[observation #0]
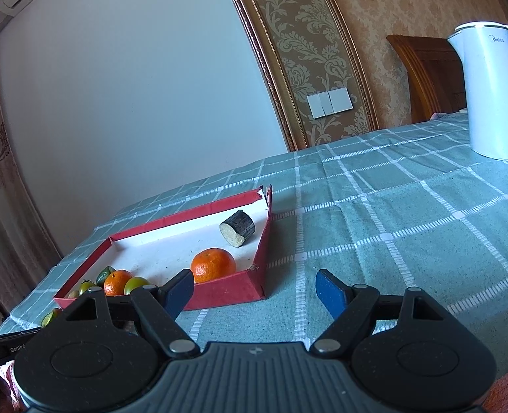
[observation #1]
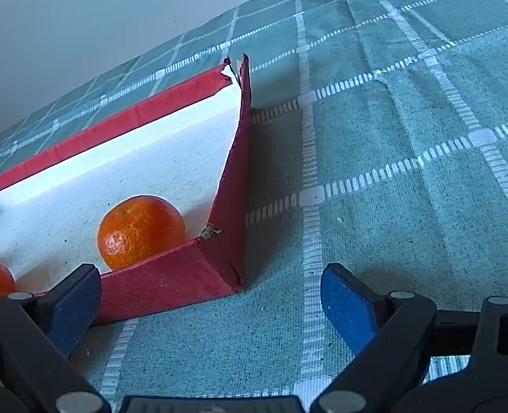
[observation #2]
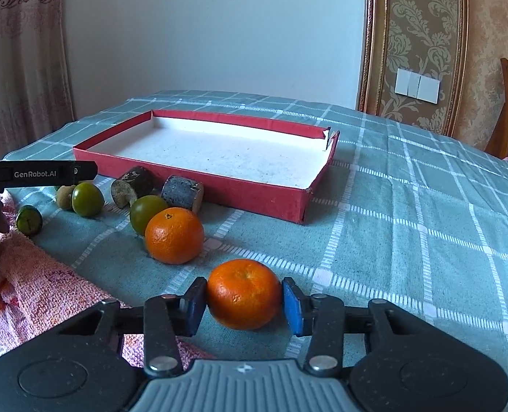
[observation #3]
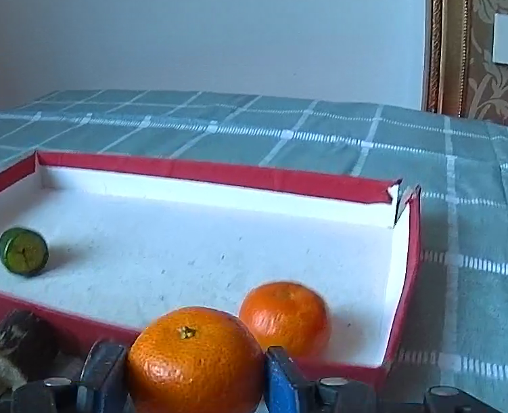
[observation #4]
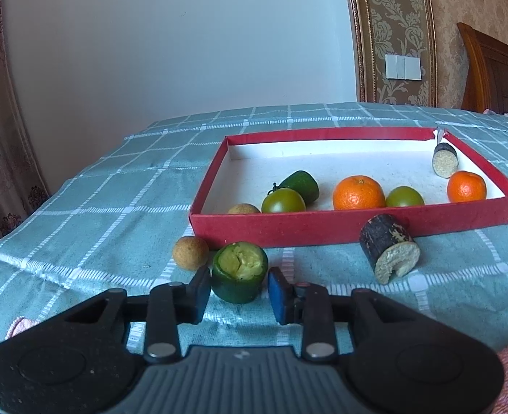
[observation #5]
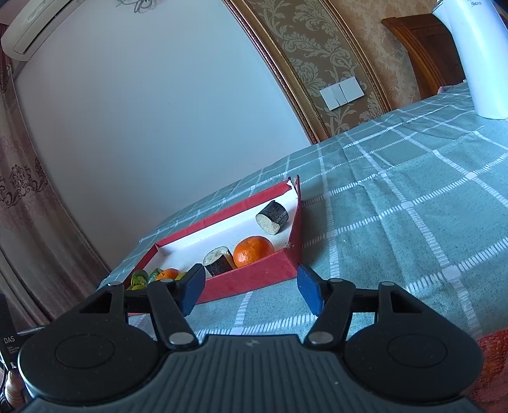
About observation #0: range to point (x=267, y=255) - 27 centimetres
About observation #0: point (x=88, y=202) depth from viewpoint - 95 centimetres
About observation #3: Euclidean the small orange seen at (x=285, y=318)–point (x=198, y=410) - 12 centimetres
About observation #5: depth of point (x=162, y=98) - 89 centimetres
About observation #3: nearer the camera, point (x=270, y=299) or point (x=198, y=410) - point (x=198, y=410)
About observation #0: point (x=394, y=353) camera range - 5 centimetres
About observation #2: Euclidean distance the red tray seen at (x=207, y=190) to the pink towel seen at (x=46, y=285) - 17 centimetres
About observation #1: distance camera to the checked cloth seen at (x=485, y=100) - 21 centimetres
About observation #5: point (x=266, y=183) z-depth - 57 centimetres
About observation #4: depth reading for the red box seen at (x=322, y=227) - 19 centimetres
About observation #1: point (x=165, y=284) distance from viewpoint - 19 centimetres
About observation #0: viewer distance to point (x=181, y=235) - 39 centimetres
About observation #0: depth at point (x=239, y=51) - 80 centimetres
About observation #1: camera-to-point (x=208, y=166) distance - 29 centimetres
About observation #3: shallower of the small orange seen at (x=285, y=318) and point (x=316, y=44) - the small orange seen at (x=285, y=318)
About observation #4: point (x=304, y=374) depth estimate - 5 centimetres
